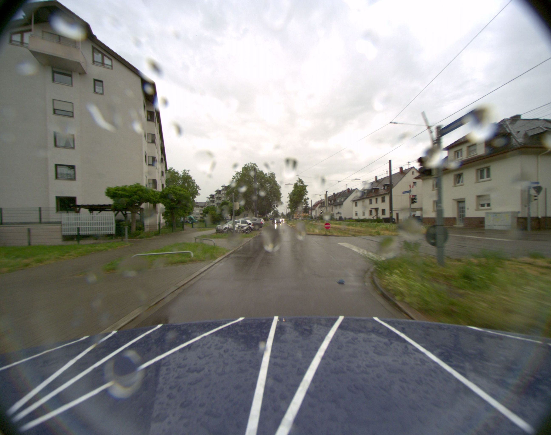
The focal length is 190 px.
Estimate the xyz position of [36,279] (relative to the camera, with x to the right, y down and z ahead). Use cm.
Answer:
(-688, 171, 555)

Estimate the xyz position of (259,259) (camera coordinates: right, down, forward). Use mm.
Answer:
(-684, 1626, 7945)

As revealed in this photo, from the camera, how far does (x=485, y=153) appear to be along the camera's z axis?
747 inches

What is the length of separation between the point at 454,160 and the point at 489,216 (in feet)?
25.6

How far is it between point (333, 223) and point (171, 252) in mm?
34747

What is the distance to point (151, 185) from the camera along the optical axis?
916 inches

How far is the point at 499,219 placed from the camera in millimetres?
17208

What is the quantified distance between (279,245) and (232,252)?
3.09m

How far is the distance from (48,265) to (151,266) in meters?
4.18

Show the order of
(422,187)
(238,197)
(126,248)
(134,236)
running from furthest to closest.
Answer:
1. (238,197)
2. (422,187)
3. (134,236)
4. (126,248)

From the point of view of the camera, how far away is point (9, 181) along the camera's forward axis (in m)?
15.4

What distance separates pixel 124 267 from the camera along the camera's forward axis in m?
6.33

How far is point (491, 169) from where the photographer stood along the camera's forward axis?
18.3 m

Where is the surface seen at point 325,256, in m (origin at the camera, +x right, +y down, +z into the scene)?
(2.00, 1.51, 7.95)

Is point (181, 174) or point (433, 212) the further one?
point (181, 174)

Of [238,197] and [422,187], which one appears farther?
[238,197]

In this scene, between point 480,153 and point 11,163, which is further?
point 480,153

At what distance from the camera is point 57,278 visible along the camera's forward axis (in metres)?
5.57

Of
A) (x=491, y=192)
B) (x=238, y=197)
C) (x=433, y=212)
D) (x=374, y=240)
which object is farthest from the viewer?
(x=238, y=197)

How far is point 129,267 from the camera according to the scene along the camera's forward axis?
6.24m

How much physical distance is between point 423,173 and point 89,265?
11240 mm

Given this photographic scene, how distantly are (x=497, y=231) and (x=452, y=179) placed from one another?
7790 millimetres

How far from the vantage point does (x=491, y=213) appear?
17.8 m
